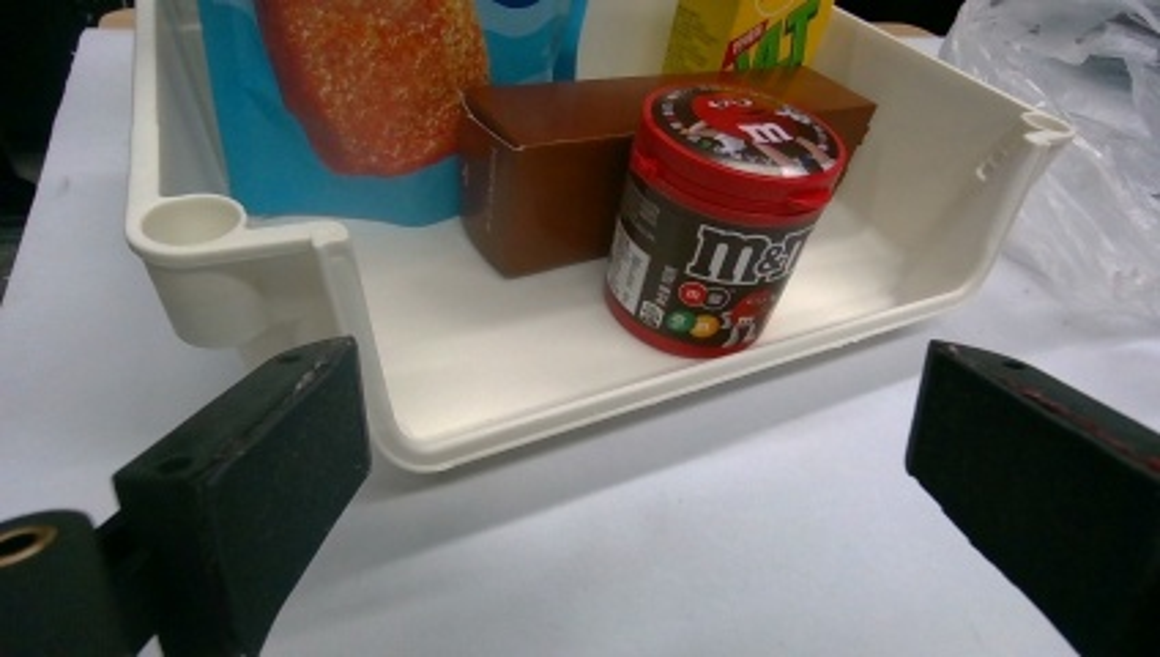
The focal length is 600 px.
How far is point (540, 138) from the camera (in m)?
0.193
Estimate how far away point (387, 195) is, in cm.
22.3
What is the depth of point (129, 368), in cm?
17.1
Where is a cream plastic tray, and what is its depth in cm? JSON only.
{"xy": [502, 359], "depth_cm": 19.6}
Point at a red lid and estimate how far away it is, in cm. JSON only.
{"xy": [731, 143], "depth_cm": 16.8}
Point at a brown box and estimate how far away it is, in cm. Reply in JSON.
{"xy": [545, 132], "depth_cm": 19.6}
